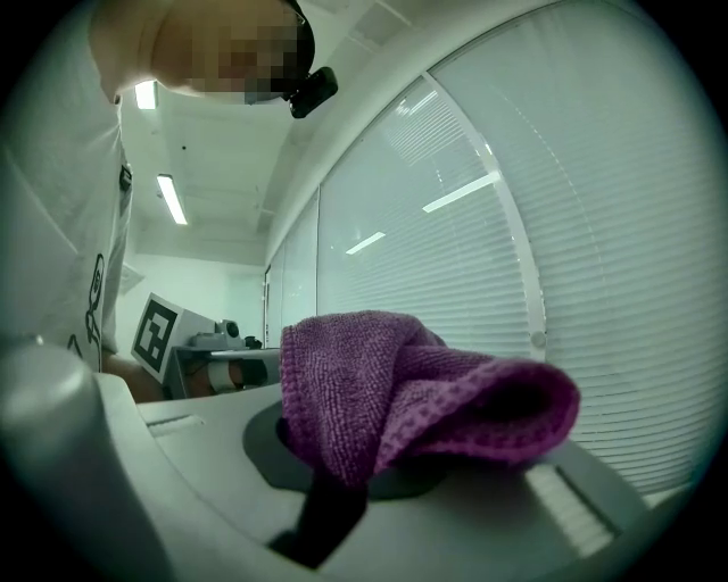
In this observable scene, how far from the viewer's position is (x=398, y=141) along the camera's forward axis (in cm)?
67.0

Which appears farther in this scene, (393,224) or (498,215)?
(393,224)

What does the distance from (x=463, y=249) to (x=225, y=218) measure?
4469 mm

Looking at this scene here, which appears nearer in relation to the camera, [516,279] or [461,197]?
[516,279]

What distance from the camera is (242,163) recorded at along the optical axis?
192.3cm

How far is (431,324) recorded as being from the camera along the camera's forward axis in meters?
0.508

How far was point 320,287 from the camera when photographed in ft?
3.868

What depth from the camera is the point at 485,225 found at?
15.50 inches

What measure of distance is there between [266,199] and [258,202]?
175mm

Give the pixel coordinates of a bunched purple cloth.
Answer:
[421, 392]

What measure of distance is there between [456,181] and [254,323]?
4.284m

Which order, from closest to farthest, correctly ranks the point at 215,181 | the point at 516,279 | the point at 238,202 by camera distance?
the point at 516,279
the point at 215,181
the point at 238,202

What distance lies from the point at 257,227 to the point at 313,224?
3225 mm

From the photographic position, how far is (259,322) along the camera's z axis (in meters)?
3.599

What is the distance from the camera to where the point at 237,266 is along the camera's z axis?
11.500 feet

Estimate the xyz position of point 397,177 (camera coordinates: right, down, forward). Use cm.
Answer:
(15.9, -46.7, 67.0)

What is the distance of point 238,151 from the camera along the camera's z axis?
5.620 feet

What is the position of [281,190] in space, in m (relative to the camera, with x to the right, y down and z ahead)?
(-1.433, -1.712, 2.715)
